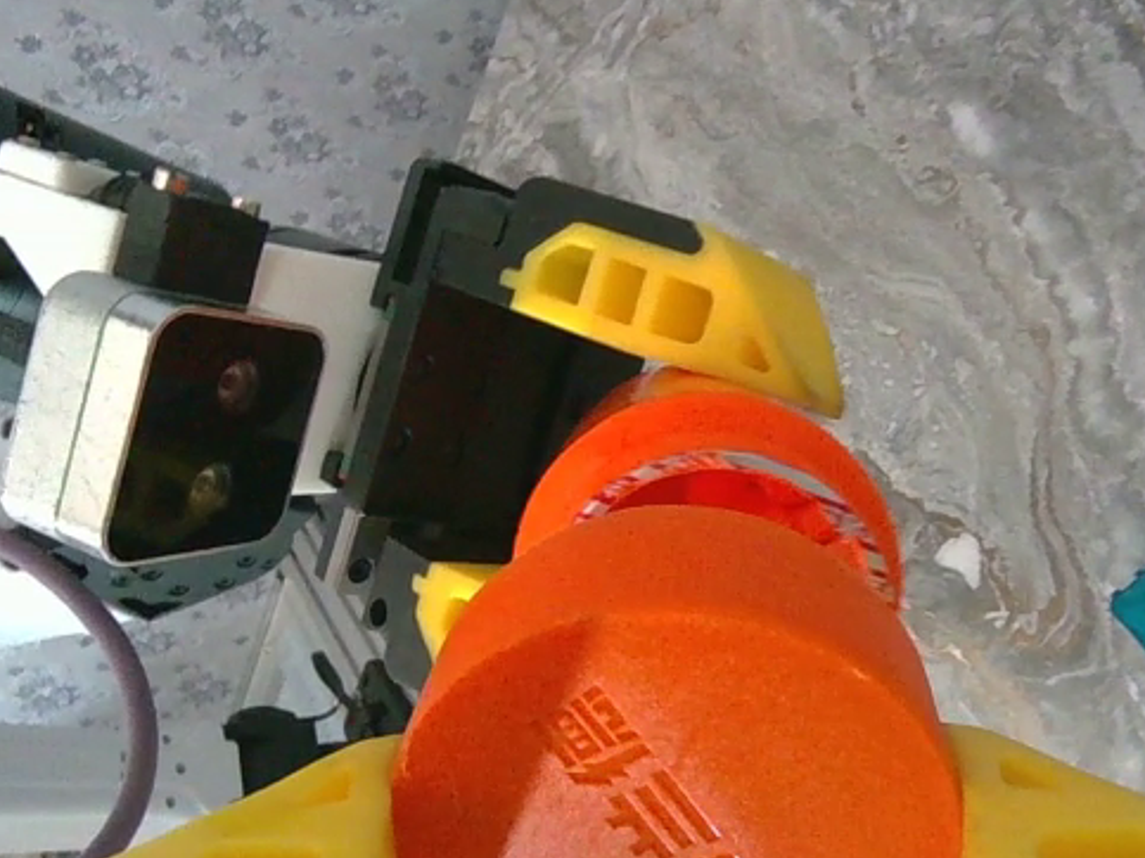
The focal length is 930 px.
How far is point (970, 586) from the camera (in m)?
0.362
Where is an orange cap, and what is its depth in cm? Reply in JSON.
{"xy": [676, 785], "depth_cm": 7.6}
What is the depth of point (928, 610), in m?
0.374
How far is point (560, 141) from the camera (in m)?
0.615
